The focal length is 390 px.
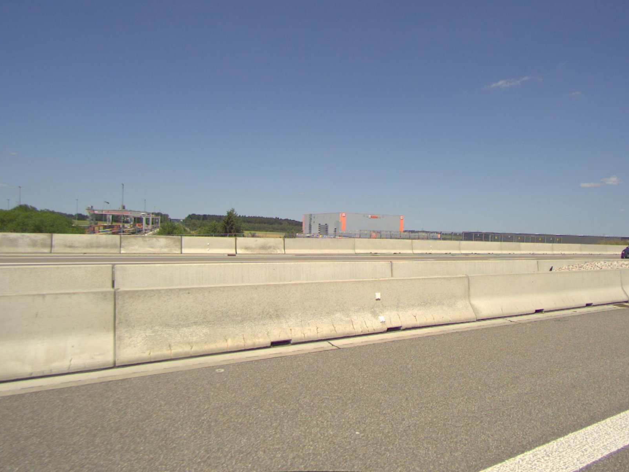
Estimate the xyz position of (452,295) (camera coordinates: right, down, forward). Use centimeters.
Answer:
(258, 106, 717)

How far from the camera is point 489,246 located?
127ft

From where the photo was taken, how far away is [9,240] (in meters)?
21.6

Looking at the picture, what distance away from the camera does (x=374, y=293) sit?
20.6 ft

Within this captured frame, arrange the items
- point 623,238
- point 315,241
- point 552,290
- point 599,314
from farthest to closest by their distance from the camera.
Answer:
point 623,238 > point 315,241 > point 552,290 > point 599,314

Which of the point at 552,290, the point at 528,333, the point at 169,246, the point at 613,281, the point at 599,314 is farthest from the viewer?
the point at 169,246

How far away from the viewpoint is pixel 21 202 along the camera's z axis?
263 ft

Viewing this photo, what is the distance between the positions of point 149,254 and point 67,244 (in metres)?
4.97

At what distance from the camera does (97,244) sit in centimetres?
2325

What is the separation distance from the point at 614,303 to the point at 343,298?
306 inches

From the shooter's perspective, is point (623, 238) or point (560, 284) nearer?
point (560, 284)

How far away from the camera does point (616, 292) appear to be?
10087 mm

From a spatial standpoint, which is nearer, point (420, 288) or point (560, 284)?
point (420, 288)

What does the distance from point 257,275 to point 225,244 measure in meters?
19.1

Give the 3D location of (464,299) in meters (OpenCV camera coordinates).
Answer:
(2.84, 1.16, 7.30)

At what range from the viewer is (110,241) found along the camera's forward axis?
2354cm

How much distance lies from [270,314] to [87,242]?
71.6 feet

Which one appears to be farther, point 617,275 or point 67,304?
point 617,275

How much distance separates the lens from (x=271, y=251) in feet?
89.8

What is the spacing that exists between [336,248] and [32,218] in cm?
5677

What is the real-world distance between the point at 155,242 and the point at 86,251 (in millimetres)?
3763

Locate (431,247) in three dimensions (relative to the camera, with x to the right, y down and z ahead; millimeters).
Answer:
(10588, 1040, 34777)

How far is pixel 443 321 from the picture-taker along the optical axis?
680cm
